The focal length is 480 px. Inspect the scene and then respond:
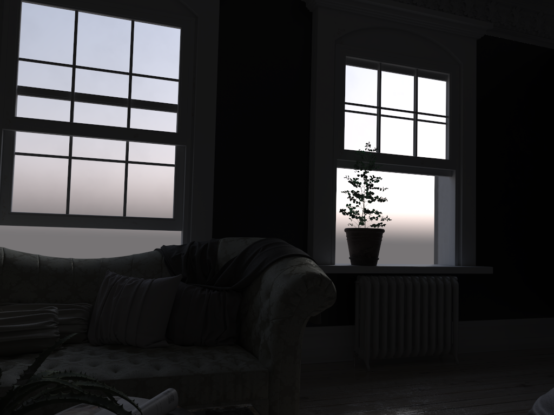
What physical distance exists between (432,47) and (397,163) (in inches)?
51.3

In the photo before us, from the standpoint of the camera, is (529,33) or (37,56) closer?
(37,56)

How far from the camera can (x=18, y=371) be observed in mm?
2327

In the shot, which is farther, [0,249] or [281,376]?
[0,249]

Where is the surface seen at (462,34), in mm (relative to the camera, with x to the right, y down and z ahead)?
(1935, -1906, 5010)

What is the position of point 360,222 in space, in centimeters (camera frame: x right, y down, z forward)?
(80, 6, 458)

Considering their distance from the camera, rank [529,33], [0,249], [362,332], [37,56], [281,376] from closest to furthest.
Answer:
[281,376] < [0,249] < [37,56] < [362,332] < [529,33]

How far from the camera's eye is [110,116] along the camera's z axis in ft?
12.7

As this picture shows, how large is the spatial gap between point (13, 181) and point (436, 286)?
376cm

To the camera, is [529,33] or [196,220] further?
[529,33]

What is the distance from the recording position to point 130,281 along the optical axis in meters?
3.05

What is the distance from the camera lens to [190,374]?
2.45 metres

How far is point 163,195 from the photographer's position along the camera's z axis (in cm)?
403

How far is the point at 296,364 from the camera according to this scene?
2611 millimetres

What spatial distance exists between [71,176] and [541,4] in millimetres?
5363

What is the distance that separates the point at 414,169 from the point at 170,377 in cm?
337

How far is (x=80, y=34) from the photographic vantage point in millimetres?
3809

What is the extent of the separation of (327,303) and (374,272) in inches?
70.5

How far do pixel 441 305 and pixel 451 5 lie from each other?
10.4 feet

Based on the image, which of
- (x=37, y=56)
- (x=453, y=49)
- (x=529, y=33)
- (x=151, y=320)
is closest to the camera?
(x=151, y=320)

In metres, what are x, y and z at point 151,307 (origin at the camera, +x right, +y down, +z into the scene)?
(-0.77, 0.56, 2.93)

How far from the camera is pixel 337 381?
384cm

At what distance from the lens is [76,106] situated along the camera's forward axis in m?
3.78
